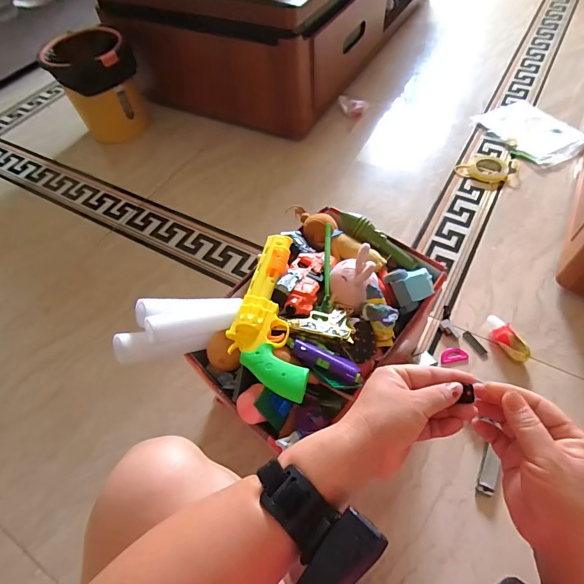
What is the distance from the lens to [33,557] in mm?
660

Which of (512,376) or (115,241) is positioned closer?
(512,376)

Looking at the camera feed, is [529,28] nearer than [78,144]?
No

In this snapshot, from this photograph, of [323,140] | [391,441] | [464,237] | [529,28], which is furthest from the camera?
[529,28]

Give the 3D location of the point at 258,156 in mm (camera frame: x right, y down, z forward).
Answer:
(-120, -493, 1356)

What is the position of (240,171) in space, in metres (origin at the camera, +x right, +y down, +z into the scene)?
(-0.180, -0.419, 1.301)

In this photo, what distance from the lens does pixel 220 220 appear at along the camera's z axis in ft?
3.595

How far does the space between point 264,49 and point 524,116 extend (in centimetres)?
89.7

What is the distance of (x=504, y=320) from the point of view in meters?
0.847

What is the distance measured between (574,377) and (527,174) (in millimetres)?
659

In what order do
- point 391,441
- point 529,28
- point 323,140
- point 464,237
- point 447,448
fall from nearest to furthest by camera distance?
1. point 391,441
2. point 447,448
3. point 464,237
4. point 323,140
5. point 529,28

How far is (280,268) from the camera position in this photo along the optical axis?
22.57 inches

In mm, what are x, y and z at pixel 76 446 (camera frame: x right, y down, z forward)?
(-442, 316, 765)

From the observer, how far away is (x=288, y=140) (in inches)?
54.66

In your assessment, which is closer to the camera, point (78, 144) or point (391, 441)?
point (391, 441)

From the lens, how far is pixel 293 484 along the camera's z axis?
0.277 m

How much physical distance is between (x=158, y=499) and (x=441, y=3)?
7.789 feet

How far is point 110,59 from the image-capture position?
1172 millimetres

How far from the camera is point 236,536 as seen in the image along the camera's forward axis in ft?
0.859

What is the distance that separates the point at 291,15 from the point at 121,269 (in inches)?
32.61

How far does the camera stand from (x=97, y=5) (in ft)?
4.283

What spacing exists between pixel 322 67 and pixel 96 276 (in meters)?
0.996

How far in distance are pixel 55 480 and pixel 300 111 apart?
120.3 cm
